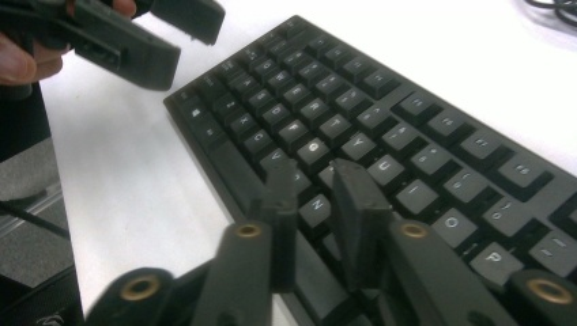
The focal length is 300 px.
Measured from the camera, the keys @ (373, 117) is 16.1 cm away.
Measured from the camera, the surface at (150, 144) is 21.9 cm away.
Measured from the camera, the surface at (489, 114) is 17.1 cm away.
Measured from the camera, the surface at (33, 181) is 117.2 cm away.
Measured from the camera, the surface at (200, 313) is 4.7 cm away.
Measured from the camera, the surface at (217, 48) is 27.4 cm away.
